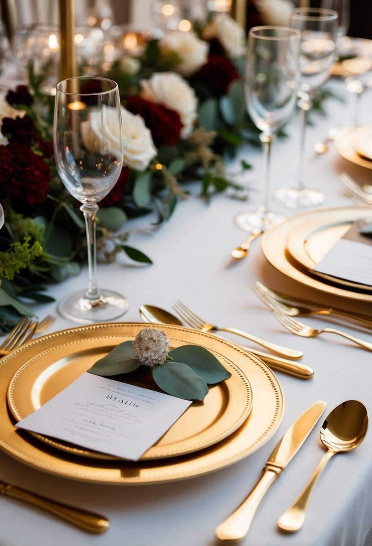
**The eucalyptus sprig at pixel 165,364 and the place card at pixel 107,416: which is the larger item?**
place card

**Please report the distance between the lens and the place card at pixel 107,416. I need it in inches. No need to be exact. Just the number.**
35

